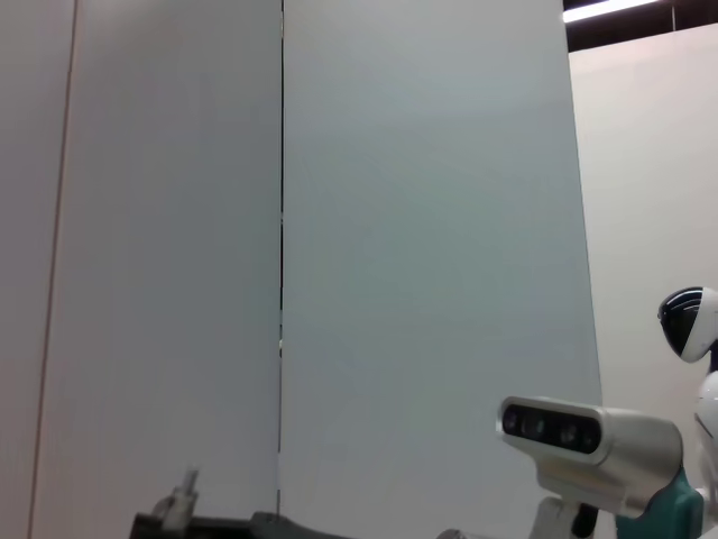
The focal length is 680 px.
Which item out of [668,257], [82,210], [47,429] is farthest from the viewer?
[668,257]

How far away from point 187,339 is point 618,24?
316.5cm

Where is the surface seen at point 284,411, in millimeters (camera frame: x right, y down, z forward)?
(-87, 182, 893)

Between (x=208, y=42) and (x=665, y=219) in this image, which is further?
(x=665, y=219)

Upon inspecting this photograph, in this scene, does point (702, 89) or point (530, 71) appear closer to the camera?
point (530, 71)

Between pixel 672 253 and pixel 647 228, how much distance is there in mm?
130

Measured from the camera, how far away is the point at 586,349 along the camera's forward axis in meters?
0.79

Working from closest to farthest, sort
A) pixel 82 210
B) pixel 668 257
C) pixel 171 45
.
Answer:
1. pixel 82 210
2. pixel 171 45
3. pixel 668 257

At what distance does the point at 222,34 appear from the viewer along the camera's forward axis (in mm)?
860

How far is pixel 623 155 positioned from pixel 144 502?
256.0 centimetres

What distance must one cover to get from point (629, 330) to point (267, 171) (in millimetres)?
2039

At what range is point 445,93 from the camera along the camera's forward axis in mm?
922

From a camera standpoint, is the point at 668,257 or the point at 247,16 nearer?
the point at 247,16

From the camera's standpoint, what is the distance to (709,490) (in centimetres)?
189.4

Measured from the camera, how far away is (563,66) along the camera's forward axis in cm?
87.8

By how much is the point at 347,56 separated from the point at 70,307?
584mm

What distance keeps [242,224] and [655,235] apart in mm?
2197

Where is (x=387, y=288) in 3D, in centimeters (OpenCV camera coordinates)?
(4.7, 2.1, 88.6)

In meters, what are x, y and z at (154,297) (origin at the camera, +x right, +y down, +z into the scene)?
(-0.193, 0.024, 0.673)

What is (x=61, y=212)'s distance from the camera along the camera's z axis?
1.874ft

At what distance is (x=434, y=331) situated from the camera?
85.3 cm

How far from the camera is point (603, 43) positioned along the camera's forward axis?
10.718 ft

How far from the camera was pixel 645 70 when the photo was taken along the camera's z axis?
280.3 centimetres
